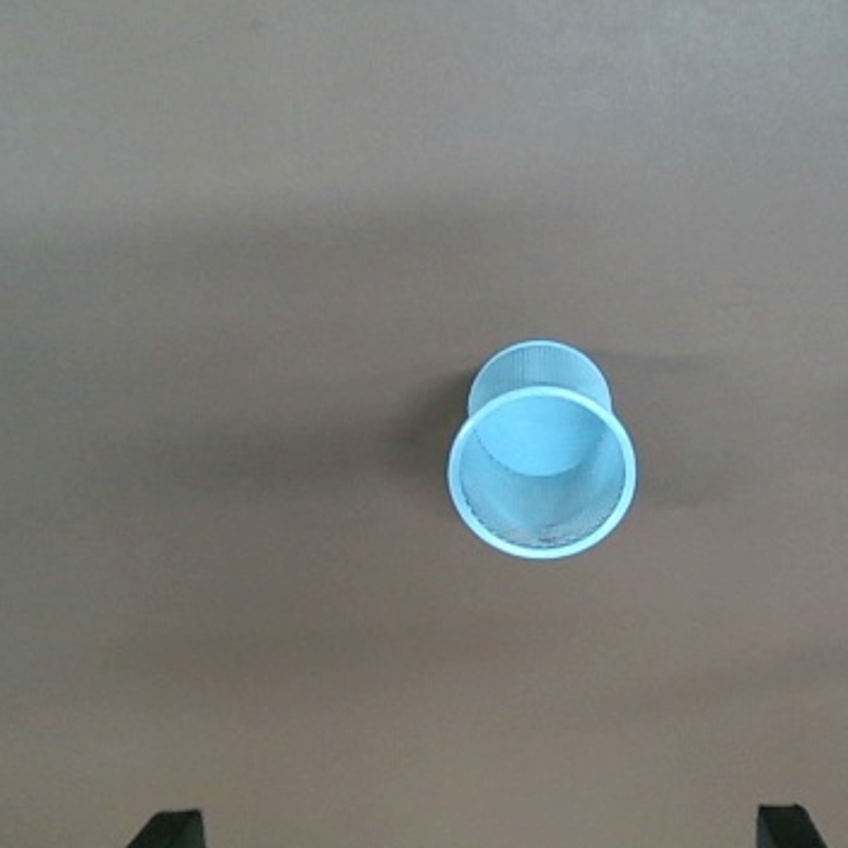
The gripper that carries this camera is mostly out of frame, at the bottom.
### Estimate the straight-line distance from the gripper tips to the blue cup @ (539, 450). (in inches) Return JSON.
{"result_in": 15.2}

